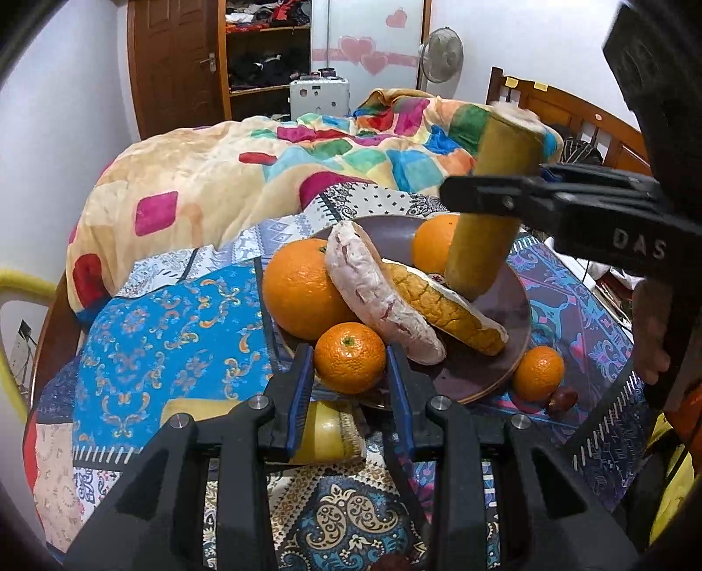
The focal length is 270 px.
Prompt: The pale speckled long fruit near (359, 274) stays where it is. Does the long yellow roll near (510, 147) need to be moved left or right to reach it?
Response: left

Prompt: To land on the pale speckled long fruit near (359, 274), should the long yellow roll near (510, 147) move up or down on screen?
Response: down

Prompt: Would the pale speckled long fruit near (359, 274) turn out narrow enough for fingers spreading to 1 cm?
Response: no

